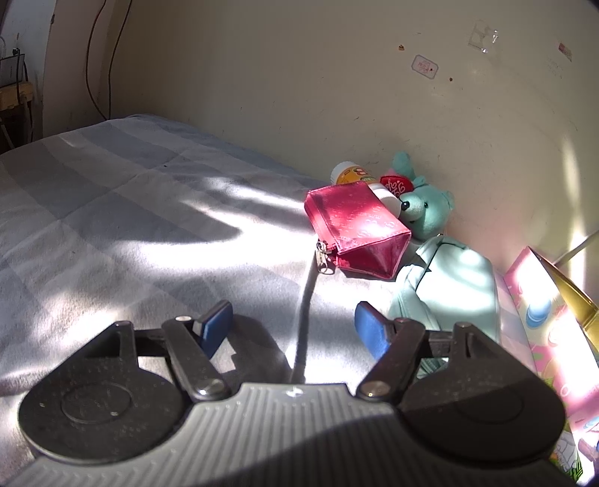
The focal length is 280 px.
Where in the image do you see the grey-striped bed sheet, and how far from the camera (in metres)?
(131, 206), 0.210 metres

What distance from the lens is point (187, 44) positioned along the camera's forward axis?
34.6cm

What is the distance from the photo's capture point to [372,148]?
36.7cm

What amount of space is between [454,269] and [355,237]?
0.462 feet

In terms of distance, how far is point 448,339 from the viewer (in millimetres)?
83

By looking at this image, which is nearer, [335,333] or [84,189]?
[335,333]

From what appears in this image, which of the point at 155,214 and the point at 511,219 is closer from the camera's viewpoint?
the point at 155,214

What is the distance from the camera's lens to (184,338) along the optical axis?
3.29 inches

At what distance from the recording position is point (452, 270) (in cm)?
27.0

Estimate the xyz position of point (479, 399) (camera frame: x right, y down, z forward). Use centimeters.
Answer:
(4.5, 3.8, 4.8)

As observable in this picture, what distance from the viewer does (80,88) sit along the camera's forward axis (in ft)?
1.20

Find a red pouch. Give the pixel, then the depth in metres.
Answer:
(356, 228), 0.233 metres

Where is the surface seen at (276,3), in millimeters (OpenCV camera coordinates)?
(-22, -335, 287)

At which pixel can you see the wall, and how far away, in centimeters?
(337, 93), 34.1 centimeters

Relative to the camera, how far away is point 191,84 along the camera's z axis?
1.254ft

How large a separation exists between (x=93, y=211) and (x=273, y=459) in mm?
229

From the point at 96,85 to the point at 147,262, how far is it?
0.49 metres

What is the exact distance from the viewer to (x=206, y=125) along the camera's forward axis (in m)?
0.41

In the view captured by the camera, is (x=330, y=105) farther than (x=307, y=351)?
Yes

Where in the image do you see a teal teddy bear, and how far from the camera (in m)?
(427, 209), 0.321 m

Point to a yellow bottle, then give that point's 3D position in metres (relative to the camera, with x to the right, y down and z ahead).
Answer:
(352, 174), at (0.075, -0.084, 0.337)

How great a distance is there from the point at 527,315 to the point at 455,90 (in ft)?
1.04

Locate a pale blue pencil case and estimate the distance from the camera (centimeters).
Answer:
(449, 288), 23.5 centimeters
